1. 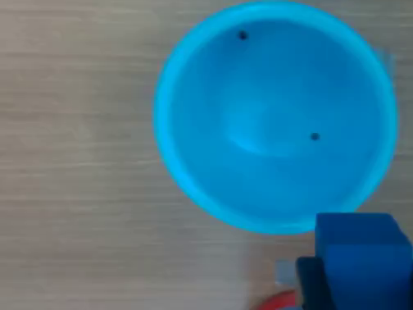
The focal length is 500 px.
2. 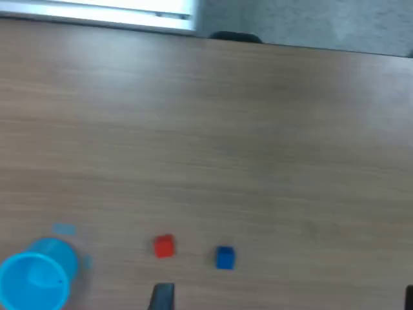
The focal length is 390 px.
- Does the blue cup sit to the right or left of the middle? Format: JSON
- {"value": "left"}
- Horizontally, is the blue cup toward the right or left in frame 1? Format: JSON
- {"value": "right"}
